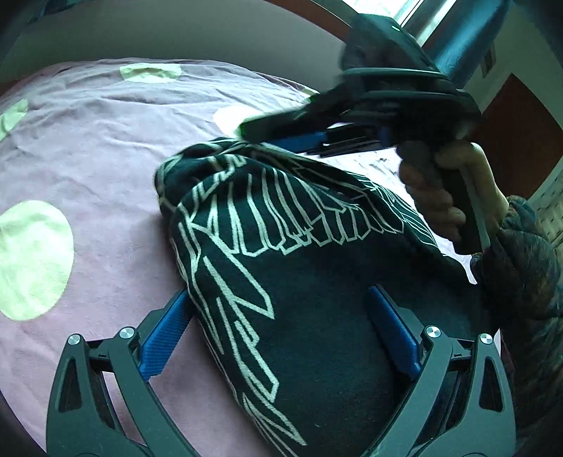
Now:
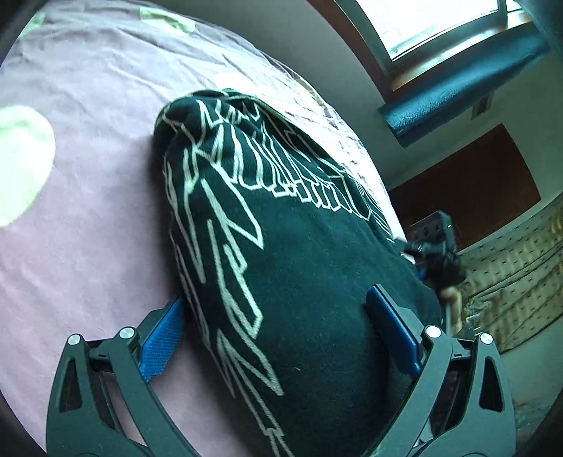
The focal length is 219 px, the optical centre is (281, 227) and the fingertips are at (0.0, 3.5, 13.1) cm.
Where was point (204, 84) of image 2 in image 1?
[203, 128]
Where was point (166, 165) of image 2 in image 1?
[172, 240]
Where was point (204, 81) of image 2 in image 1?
[203, 124]
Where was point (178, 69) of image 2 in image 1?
[174, 121]
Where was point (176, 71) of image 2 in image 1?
[171, 123]
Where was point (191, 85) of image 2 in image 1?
[190, 135]
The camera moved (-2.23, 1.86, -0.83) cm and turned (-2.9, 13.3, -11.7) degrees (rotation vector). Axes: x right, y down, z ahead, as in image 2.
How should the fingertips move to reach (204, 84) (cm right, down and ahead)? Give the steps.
In image 1: (203, 128)
Lens distortion: too large to triangulate
Depth by eye ≈ 19.3 cm
Right of the camera ≈ -8.4 cm
Down from the camera ≈ -15.7 cm
From the fingertips = (right, down, depth) − fingertips = (-8.4, -15.7, 19.3) − (0.0, 3.5, 13.1) = (-8.4, -19.2, 6.2) cm
Would the fingertips close on that exact spot? no
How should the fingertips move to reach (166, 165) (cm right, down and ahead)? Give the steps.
In image 1: (172, 240)
Lens distortion: too large to triangulate
Depth by eye ≈ 11.3 cm
Right of the camera ≈ -6.8 cm
Down from the camera ≈ -3.7 cm
From the fingertips = (right, down, depth) − fingertips = (-6.8, -3.7, 11.3) − (0.0, 3.5, 13.1) = (-6.8, -7.2, -1.8) cm
Would the fingertips close on that exact spot? no
